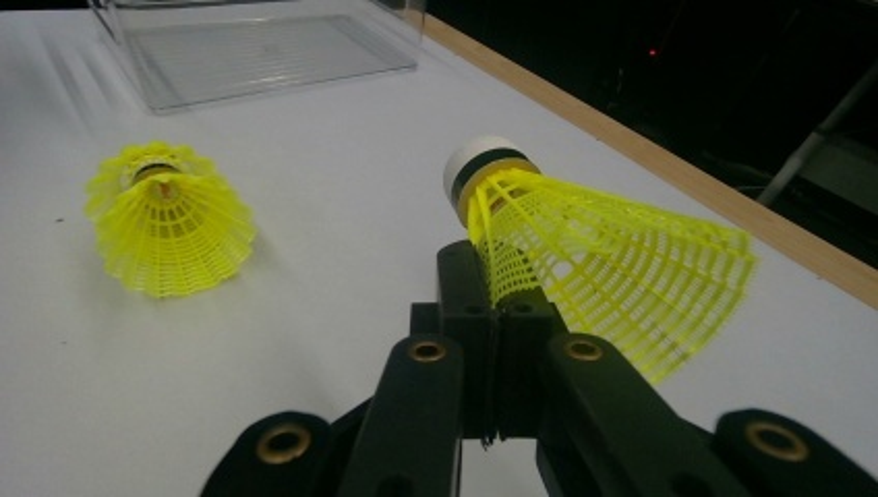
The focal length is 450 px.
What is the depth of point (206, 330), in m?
0.212
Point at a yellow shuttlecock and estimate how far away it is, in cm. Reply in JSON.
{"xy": [168, 214], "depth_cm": 24.4}
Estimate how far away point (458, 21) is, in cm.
146.0
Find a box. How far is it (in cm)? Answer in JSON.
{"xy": [201, 50], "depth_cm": 32.3}
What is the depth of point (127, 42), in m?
0.294
